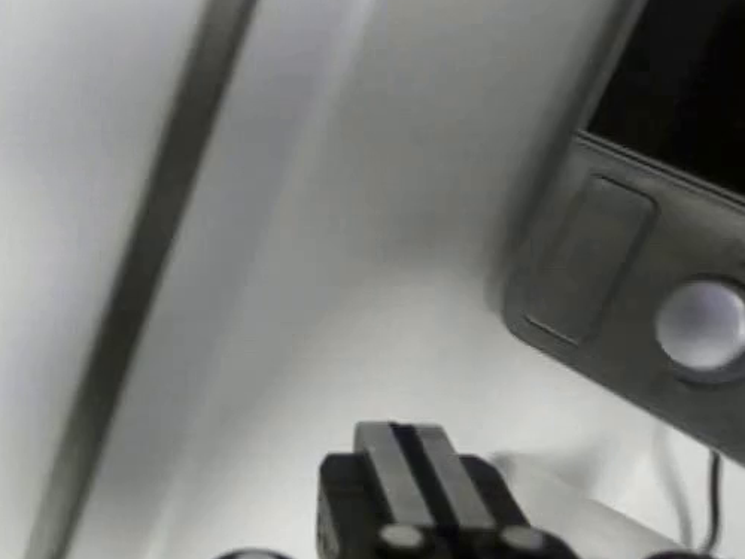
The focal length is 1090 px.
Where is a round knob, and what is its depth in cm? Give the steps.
Position in the image: (707, 315)
Edges: (708, 279), (708, 373)
Apparent size = 373 − 279 = 94 px
Physical size ≈ 3.2 cm
Depth = focal length × physical size ÷ apparent size = 1090 × 3.2 ÷ 94 = 37.1 cm
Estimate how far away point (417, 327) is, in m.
0.415
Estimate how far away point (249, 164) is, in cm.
33.3
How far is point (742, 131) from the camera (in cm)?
36.8
